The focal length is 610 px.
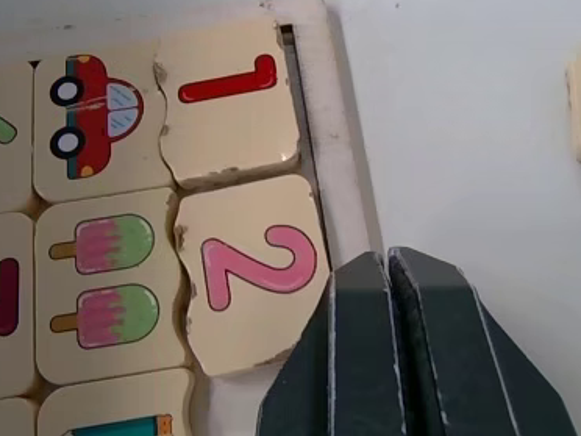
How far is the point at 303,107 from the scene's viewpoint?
134mm

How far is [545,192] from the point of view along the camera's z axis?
0.408 feet

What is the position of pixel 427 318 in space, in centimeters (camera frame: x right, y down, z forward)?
(1.7, 1.2, 7.5)

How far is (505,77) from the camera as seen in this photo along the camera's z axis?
0.134 meters

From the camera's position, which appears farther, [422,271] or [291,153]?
[291,153]

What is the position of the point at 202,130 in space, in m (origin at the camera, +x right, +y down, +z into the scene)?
(-0.018, -0.018, 0.128)

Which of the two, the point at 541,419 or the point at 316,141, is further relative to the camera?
the point at 316,141

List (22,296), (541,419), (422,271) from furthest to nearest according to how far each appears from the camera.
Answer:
(22,296)
(422,271)
(541,419)

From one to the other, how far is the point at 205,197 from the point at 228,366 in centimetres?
3.3

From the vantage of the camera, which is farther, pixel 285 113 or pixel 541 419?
pixel 285 113

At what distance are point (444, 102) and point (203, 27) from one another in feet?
0.187

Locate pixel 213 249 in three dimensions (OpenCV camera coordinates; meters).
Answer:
(-0.015, 0.006, 0.120)

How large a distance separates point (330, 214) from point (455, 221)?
2.6 cm

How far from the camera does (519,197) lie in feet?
0.408

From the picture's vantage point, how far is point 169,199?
12.5 cm

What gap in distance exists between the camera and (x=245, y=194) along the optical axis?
0.403ft

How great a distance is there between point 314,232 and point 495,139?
4.5 cm

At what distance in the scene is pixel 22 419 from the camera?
11.2 cm

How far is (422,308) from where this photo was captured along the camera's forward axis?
7.7cm

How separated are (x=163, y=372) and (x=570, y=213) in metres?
0.086

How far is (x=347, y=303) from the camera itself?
0.079 metres

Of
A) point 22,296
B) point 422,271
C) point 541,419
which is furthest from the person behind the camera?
point 22,296
